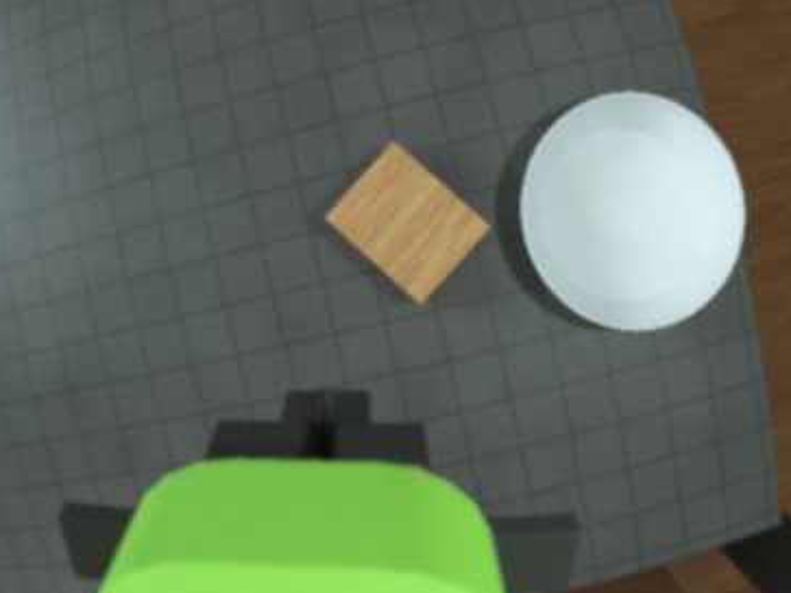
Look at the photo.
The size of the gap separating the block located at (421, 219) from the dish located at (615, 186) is 19 millimeters.
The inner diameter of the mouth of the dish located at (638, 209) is 140 millimeters.
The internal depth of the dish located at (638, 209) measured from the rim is 36 millimeters.
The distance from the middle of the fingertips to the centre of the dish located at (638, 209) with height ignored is 161 millimeters.
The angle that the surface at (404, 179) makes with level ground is 0°.
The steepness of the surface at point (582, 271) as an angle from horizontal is 1°.
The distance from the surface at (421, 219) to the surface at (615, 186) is 132 millimeters.
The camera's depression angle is 85°.
